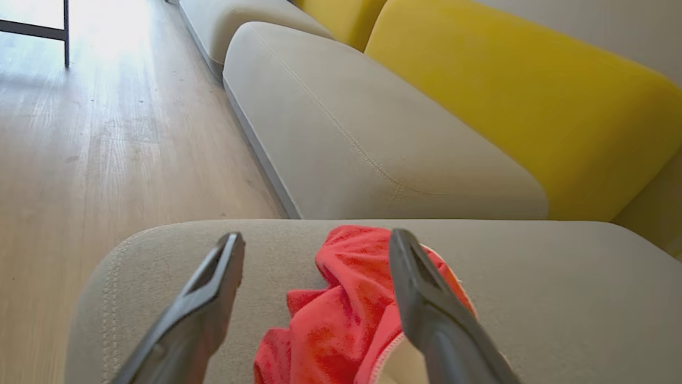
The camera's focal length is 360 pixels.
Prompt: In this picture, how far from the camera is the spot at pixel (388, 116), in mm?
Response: Approximately 817 millimetres

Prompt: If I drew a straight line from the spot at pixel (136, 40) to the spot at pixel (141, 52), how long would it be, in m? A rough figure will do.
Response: Approximately 0.16 metres

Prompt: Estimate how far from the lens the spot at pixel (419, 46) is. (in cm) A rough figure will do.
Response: Approximately 129 centimetres

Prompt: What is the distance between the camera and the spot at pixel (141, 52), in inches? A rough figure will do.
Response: Approximately 60 inches

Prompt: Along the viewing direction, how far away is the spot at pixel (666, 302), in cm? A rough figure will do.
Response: Approximately 55 centimetres

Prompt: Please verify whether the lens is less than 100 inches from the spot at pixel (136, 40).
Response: Yes

